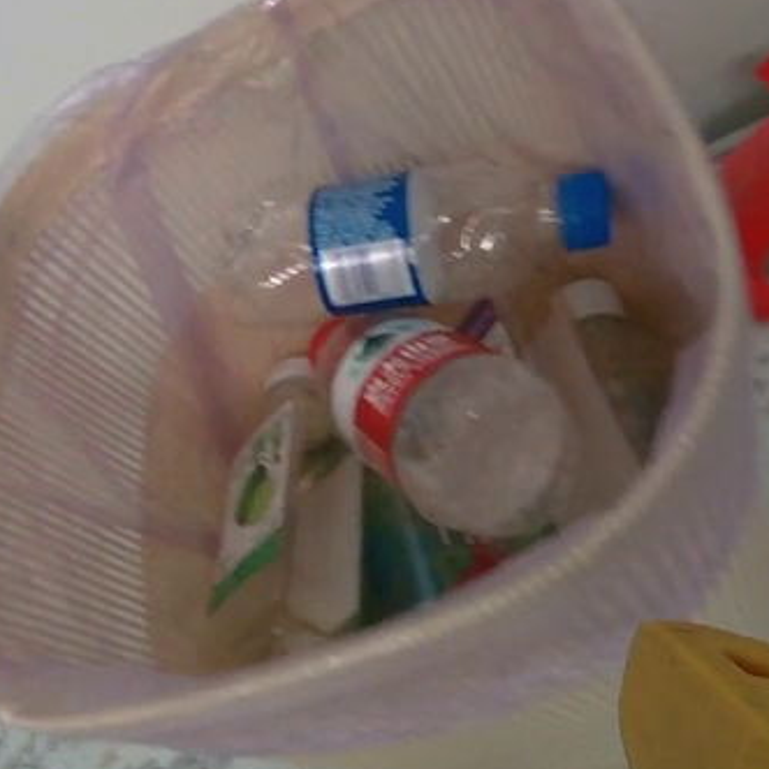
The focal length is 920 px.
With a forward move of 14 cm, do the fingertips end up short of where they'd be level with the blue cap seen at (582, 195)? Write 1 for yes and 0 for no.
1
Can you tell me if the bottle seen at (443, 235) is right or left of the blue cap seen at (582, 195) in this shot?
left
